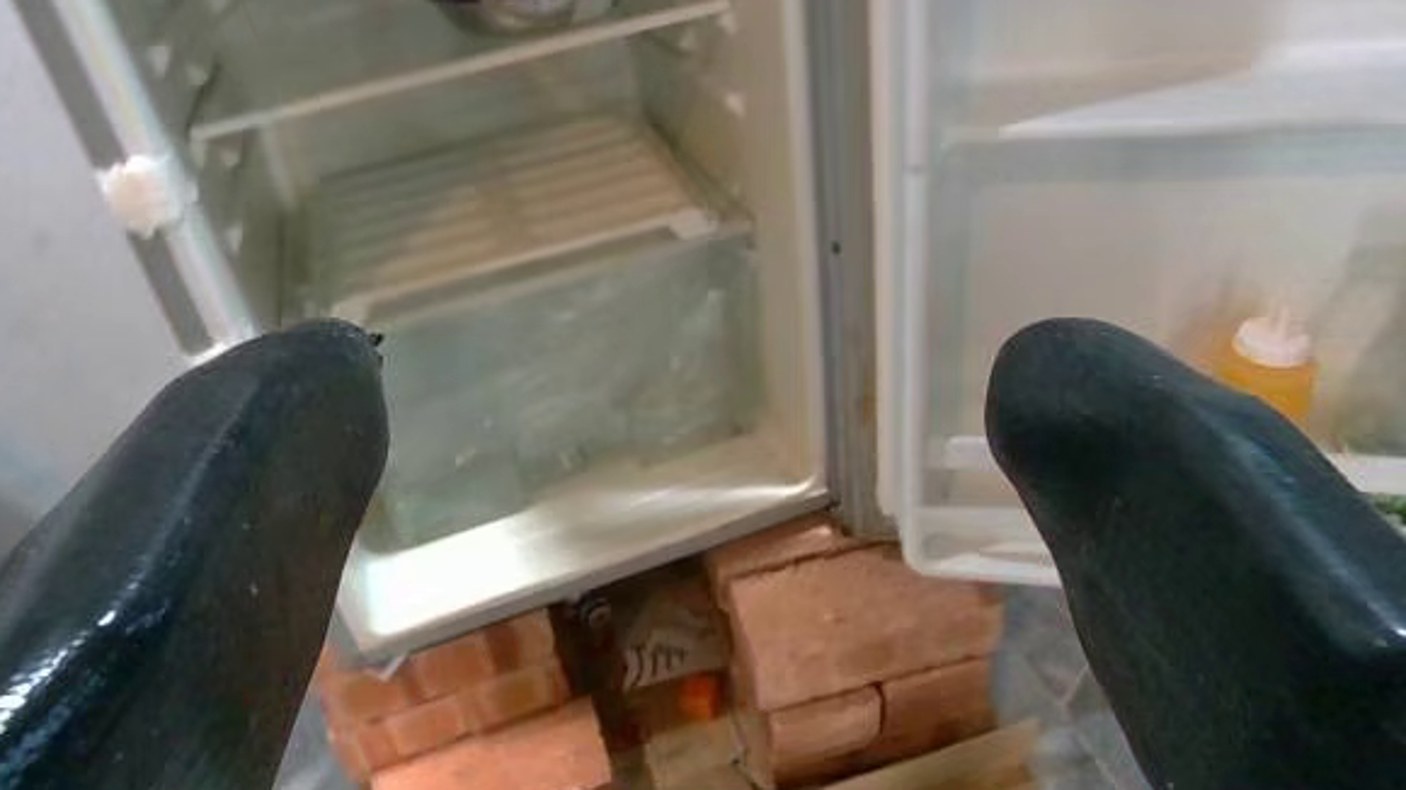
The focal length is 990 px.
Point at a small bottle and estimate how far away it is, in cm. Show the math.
Pixel: (1269, 359)
Endpoints: (1236, 335), (1315, 381)
Apparent size = sqrt((1315 - 1236)^2 + (381 - 335)^2) = 91 px
True size ≈ 5.1 cm
Depth = focal length * true size / apparent size = 990 * 5.1 / 91 = 55.5 cm
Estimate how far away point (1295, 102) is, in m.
0.502
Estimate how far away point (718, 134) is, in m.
0.793
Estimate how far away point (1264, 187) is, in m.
0.559
